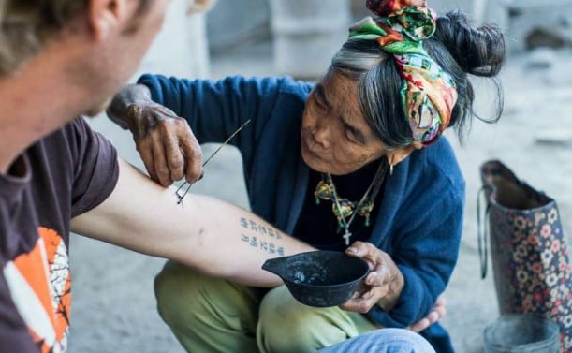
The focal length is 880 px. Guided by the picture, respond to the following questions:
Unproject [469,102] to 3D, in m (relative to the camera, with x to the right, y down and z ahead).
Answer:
(0.48, -0.19, 2.33)

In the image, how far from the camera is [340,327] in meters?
2.31

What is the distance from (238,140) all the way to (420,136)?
59cm

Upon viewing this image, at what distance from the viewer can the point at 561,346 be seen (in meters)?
2.84

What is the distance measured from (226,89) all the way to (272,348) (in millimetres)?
728

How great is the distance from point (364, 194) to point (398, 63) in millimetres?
437

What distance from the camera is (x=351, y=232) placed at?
2.47m

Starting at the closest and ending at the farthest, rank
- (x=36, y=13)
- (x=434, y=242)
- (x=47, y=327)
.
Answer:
(x=36, y=13) < (x=47, y=327) < (x=434, y=242)

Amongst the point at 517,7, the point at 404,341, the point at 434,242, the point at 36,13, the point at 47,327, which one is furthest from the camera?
the point at 517,7

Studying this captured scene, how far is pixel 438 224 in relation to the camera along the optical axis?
2.36m

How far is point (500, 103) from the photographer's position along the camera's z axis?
7.72 feet

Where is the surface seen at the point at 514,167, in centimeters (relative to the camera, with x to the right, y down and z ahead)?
(121, -5, 470)

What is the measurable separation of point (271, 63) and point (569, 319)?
4.96 m

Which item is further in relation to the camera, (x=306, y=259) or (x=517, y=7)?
(x=517, y=7)

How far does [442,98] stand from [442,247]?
0.44 meters

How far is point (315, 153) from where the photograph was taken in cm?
230

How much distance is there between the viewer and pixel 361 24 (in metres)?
2.22

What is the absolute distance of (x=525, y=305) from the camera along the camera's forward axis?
285cm

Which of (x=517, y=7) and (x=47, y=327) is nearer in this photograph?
(x=47, y=327)

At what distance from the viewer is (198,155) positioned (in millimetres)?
2032

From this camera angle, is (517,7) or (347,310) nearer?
(347,310)

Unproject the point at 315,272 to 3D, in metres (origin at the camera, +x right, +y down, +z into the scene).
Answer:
(0.07, 0.24, 2.22)

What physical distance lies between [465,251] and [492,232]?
86 cm
